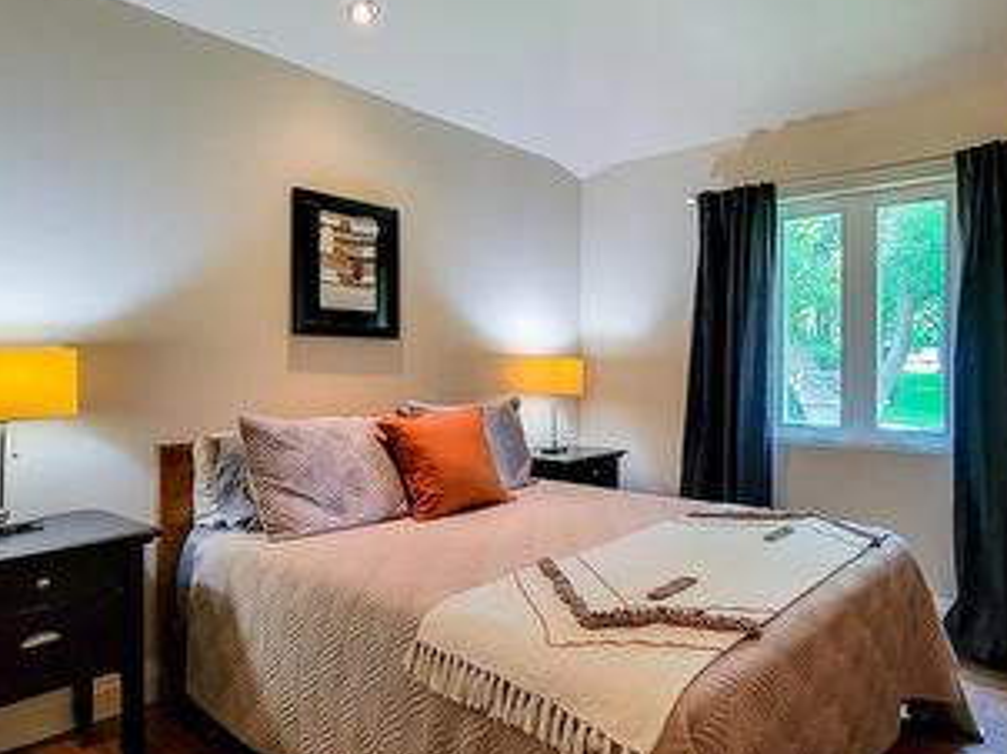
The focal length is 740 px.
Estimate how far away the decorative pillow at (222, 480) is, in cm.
255.5
